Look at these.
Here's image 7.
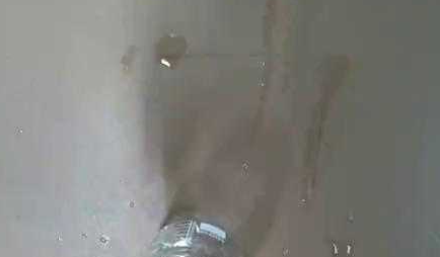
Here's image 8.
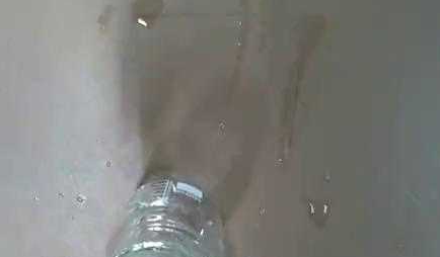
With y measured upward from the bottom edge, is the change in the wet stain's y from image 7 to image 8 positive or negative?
positive
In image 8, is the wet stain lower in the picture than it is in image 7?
no
